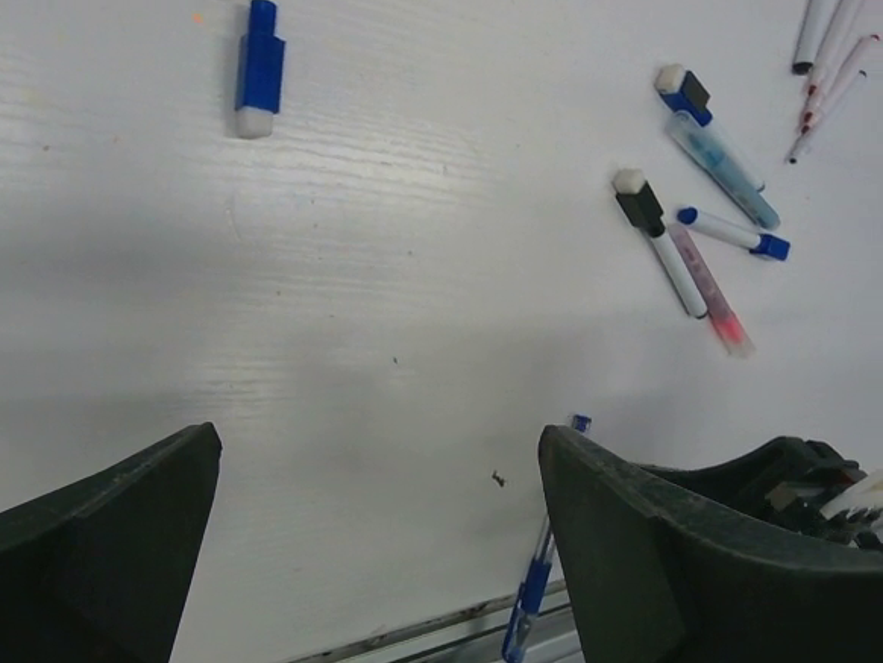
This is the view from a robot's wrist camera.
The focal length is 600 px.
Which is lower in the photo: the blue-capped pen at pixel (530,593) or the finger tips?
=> In the photo, the blue-capped pen at pixel (530,593) appears lower than the finger tips.
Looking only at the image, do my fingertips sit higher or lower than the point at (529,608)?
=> The fingertips are higher in the image.
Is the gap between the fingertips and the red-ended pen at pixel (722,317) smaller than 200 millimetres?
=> No
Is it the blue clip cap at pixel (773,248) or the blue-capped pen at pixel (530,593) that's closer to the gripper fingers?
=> The blue-capped pen, it's closer.
